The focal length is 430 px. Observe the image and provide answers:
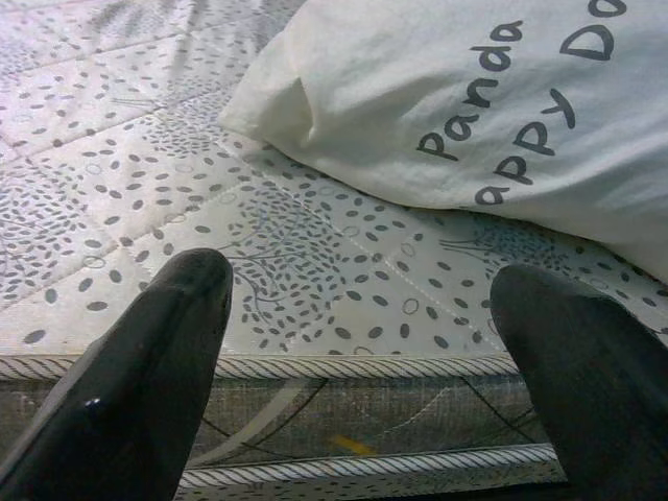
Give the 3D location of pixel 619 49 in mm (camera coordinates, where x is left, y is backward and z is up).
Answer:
(-133, -202, 97)

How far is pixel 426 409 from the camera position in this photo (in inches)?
8.55

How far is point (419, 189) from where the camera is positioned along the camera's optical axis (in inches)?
10.18

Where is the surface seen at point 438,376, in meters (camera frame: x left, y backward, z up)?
(-0.050, -0.214, -0.061)

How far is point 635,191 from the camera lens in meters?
0.213

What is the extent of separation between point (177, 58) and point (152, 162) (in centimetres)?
14.4

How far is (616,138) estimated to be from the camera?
208 millimetres

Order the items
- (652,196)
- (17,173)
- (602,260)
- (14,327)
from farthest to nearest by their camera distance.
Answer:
(602,260) > (17,173) > (652,196) > (14,327)

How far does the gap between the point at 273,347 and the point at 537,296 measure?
145 millimetres

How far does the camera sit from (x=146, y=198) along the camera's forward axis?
252 mm

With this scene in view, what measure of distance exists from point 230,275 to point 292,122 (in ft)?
0.572

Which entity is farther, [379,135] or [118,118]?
[118,118]

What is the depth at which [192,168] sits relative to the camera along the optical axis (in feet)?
0.901

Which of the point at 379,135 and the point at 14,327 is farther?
the point at 379,135

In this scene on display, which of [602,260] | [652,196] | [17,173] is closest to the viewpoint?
[652,196]

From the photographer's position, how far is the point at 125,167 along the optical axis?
0.266m

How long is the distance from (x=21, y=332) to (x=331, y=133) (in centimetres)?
18.4

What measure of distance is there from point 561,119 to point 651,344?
18.2cm

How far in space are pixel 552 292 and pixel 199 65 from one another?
368 mm

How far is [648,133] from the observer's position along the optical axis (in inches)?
8.03

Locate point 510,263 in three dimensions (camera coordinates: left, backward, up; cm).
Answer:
(-11.0, -27.4, -0.6)

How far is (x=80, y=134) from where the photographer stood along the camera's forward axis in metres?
0.281

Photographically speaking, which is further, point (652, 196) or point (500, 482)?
point (500, 482)
